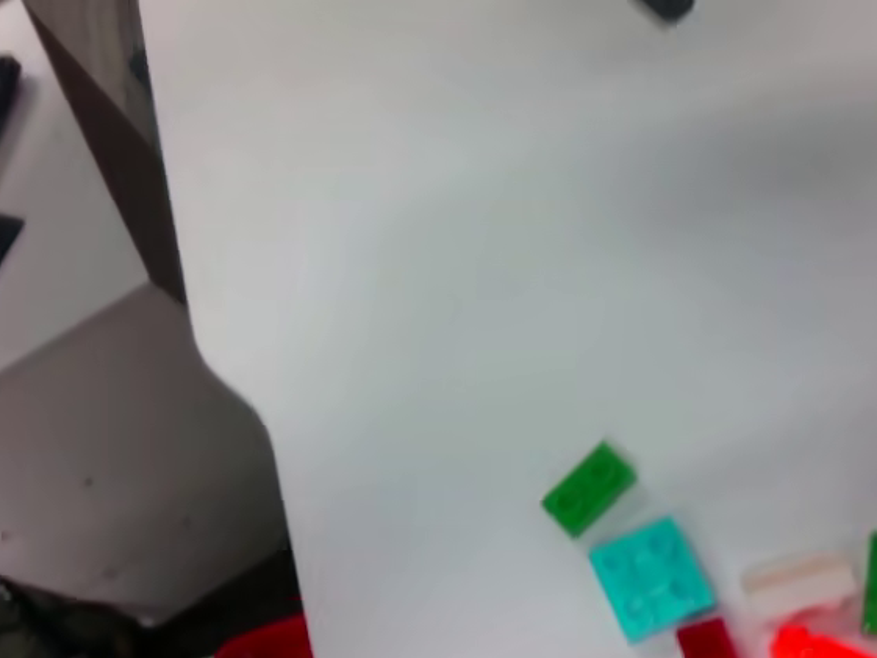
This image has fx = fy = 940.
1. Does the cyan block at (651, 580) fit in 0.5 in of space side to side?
No
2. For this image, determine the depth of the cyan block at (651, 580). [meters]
0.308
